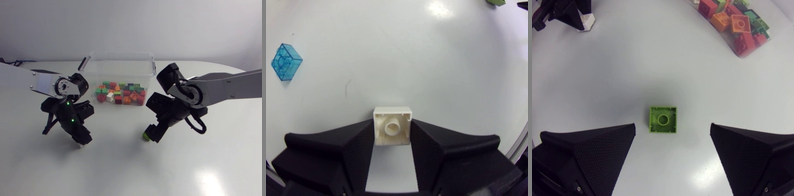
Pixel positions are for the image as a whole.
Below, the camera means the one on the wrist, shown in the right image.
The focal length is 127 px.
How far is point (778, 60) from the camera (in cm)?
20.9
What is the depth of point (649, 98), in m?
0.170
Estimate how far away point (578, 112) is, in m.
0.156
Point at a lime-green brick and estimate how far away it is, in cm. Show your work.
Location: (663, 120)
Edge pixels: (649, 119), (676, 119)
Size in pixels = 676 - 649 = 27 px
True size ≈ 3.3 cm
Distance from the camera = focal length × true size / size in pixels = 127 × 3.3 / 27 = 15.5 cm
